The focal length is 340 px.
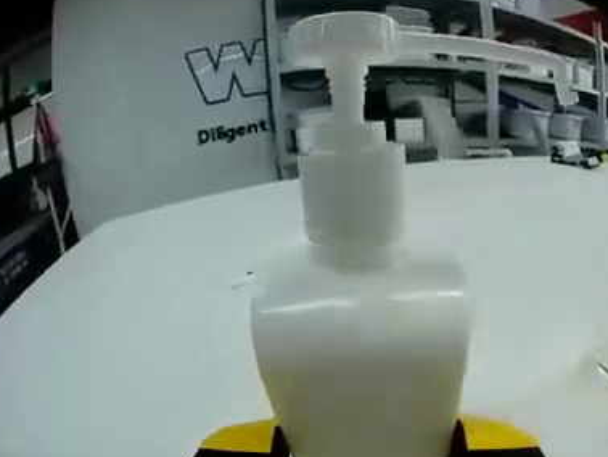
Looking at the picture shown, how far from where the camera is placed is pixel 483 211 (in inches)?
20.32

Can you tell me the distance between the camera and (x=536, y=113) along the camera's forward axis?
7.114 ft

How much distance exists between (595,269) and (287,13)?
2.554m

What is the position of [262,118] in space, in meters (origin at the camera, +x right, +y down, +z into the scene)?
(-0.337, -0.848, 2.538)

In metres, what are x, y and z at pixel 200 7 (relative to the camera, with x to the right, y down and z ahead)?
(-0.882, -1.718, 2.163)

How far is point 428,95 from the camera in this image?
2.565m

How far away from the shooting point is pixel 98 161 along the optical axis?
2.233m

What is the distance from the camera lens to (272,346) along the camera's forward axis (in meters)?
0.082

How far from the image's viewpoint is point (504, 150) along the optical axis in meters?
1.791

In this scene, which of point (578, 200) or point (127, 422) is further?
point (578, 200)

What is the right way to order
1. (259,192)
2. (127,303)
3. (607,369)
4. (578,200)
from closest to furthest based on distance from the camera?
(607,369)
(127,303)
(578,200)
(259,192)

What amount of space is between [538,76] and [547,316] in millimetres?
2862

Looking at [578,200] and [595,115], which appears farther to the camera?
[595,115]

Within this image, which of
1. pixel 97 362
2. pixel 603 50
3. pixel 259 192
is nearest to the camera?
pixel 97 362

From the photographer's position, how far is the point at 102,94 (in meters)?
2.114

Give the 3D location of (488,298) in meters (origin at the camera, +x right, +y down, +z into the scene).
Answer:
(0.167, 0.062, 0.274)

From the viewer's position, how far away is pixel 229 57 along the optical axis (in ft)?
7.729

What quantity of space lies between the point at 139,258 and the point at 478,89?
285.7cm

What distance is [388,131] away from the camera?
2.341 metres

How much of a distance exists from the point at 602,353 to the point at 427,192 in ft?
1.768

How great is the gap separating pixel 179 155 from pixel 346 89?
8.633ft

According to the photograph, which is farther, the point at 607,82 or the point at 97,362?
the point at 607,82

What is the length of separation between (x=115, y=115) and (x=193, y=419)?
2.630 metres
